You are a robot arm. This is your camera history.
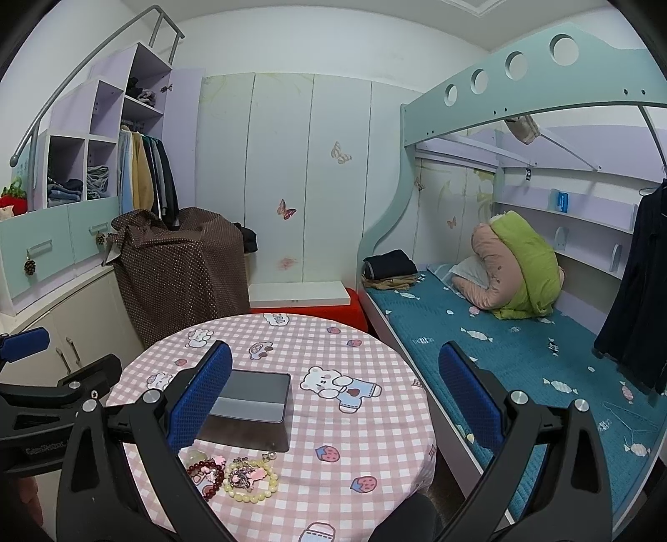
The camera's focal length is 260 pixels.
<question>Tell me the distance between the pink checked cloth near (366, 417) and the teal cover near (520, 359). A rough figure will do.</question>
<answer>910 mm</answer>
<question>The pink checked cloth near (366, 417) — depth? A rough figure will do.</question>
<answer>337 mm</answer>
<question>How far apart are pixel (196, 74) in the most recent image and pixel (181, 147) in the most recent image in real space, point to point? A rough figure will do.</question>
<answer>534 mm</answer>
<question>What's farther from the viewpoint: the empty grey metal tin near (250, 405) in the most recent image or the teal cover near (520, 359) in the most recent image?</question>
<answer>The teal cover</answer>
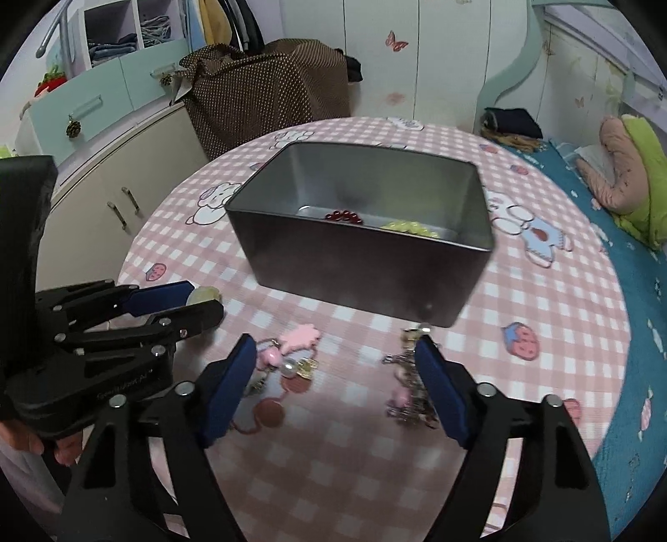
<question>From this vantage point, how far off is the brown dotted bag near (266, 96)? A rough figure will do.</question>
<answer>670 mm</answer>
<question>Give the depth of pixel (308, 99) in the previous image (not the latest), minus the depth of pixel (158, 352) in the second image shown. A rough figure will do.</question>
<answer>1313 mm</answer>
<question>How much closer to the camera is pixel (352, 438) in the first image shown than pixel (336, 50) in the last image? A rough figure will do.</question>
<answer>542 mm</answer>
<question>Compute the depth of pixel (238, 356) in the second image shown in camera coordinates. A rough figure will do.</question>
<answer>91 mm</answer>
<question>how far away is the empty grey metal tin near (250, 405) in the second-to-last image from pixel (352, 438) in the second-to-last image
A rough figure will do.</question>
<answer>164 mm</answer>
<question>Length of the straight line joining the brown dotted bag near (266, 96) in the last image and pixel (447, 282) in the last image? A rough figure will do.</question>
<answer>836 mm</answer>
